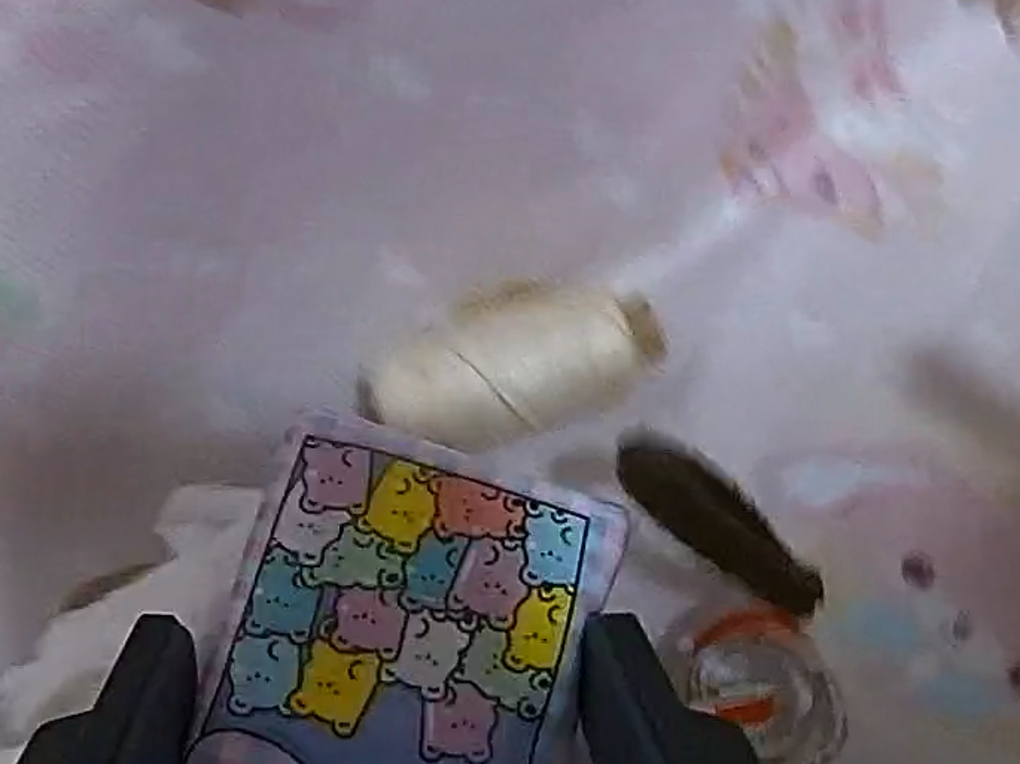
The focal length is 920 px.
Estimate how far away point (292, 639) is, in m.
0.11
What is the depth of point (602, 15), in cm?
12.8
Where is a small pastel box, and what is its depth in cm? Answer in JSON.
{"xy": [389, 679], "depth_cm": 11.0}
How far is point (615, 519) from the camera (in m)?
0.12
